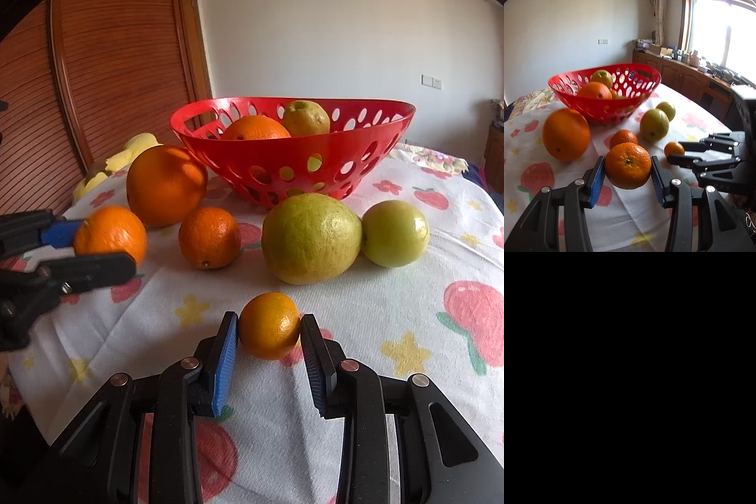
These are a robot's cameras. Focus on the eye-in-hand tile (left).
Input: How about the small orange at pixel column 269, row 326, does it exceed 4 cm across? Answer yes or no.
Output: No.
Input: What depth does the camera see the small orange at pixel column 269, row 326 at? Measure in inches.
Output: ~4.2 in.
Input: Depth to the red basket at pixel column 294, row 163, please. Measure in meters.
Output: ~0.149 m.
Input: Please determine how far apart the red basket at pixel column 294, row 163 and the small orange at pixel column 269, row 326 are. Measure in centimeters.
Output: ~10.4 cm.
